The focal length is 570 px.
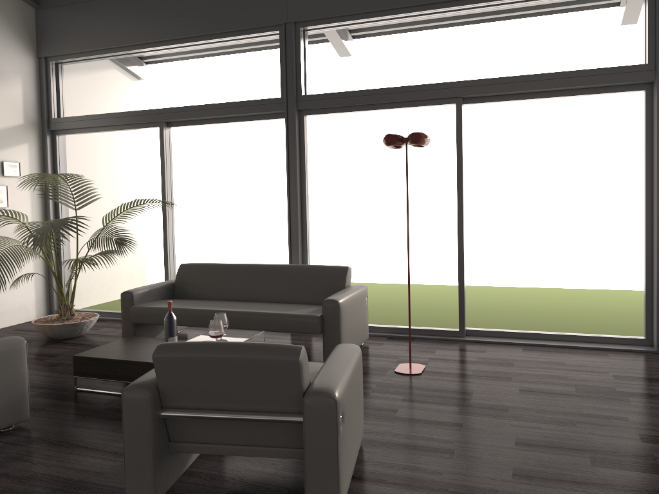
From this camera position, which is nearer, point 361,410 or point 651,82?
point 361,410

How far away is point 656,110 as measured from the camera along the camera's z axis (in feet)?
15.0

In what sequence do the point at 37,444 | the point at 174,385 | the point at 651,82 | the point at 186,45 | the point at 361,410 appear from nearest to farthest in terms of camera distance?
the point at 174,385
the point at 361,410
the point at 37,444
the point at 651,82
the point at 186,45

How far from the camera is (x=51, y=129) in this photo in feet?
22.1

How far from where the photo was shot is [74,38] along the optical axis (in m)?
6.50

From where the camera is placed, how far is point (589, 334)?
501 cm

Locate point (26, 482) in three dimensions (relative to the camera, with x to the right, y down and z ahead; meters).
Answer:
(-1.44, 1.23, 2.72)

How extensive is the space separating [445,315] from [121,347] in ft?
11.6

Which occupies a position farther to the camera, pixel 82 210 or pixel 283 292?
pixel 82 210

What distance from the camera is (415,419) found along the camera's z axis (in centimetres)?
337

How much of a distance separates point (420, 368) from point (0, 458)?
2786mm

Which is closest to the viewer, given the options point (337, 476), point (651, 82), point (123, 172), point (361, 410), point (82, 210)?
point (337, 476)

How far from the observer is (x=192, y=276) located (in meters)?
5.62

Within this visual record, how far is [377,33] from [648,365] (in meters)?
4.94

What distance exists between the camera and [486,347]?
4.96m

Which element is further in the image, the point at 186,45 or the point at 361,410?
the point at 186,45

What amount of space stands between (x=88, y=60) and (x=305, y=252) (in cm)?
351

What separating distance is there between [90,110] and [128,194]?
129cm

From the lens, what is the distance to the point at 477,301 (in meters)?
7.14

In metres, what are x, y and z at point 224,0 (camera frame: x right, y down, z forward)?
(-1.07, -2.29, 5.83)

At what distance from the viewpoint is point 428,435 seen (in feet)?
10.3

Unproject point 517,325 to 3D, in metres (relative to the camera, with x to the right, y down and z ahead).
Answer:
(1.90, 1.02, 5.77)

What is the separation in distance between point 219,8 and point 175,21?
21.4 inches
